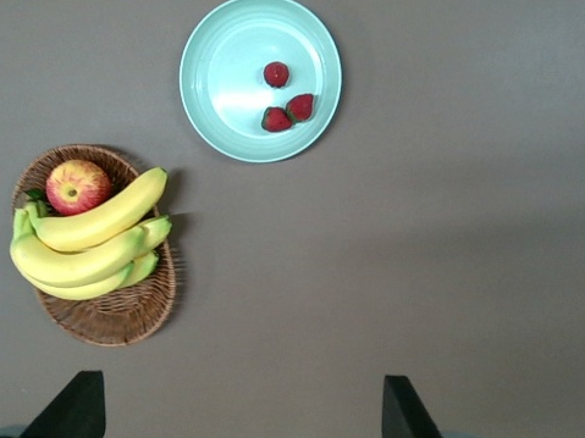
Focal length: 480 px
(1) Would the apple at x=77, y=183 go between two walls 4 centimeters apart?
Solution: No
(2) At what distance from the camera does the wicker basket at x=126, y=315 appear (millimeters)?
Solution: 661 millimeters
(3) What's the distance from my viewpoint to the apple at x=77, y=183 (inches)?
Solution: 22.4 inches
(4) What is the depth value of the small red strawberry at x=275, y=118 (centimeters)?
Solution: 57.7 centimeters
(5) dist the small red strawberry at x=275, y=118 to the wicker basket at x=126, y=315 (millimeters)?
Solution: 341 millimeters
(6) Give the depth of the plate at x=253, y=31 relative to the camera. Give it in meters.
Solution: 0.580 meters
